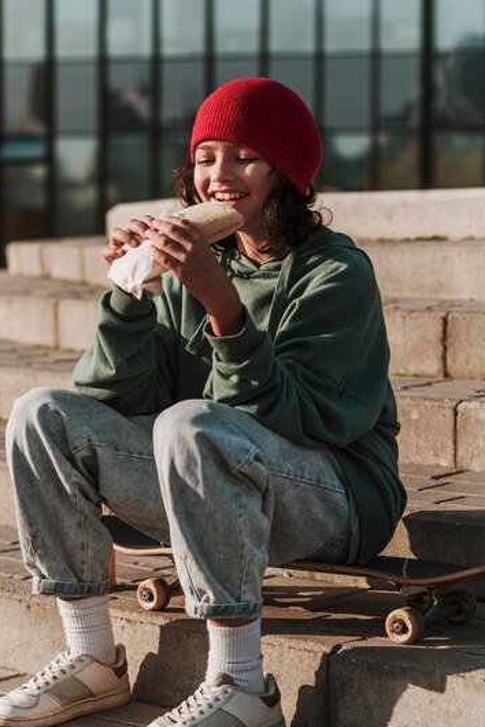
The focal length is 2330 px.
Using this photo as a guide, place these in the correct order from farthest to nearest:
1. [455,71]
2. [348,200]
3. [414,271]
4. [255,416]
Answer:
[455,71] → [348,200] → [414,271] → [255,416]

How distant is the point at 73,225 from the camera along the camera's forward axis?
36.8 metres

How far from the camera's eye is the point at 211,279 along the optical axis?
5.20 meters

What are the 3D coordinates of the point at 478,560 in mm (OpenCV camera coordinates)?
(623, 520, 6146)

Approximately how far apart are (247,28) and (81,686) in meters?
28.9

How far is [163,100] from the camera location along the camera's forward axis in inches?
1391

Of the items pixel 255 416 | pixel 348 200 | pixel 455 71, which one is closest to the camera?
pixel 255 416

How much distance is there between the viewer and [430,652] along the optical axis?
540 cm

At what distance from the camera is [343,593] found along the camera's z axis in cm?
632

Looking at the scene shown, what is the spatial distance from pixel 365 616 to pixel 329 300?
2.84 ft

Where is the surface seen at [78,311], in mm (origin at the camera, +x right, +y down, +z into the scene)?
(-782, -249, 11140)

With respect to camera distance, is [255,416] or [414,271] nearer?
[255,416]

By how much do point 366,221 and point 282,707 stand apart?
20.8 feet

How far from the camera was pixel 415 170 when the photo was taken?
3363cm

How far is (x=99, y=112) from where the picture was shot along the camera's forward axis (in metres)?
36.4

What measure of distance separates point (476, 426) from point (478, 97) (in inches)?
1025

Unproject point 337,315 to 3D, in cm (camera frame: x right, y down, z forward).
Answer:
(23, -12, 561)

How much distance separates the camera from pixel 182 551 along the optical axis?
5.15m

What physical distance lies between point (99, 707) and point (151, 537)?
450mm

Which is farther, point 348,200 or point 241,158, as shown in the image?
point 348,200

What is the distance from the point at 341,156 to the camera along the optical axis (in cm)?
3391

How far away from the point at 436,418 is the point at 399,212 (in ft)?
13.4

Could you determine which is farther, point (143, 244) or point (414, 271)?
point (414, 271)
